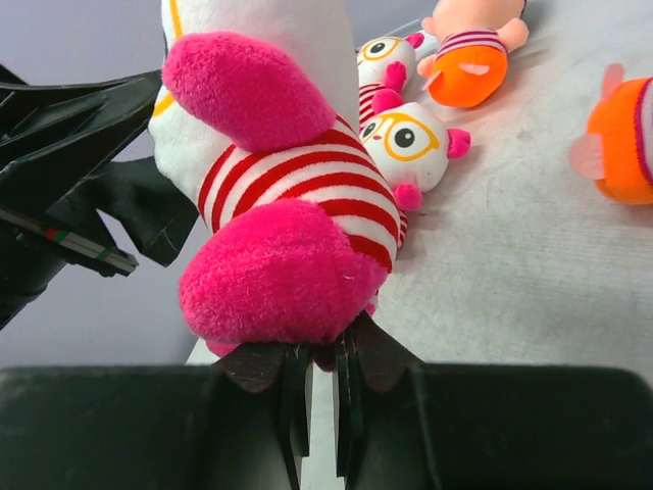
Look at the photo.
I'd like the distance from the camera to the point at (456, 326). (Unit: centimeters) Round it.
35 centimeters.
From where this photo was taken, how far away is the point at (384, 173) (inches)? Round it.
17 inches.
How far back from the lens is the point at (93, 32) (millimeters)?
611 millimeters.
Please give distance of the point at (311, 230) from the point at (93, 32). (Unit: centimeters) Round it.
70 centimeters.
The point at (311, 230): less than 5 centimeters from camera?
No.
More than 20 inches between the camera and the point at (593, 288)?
No.
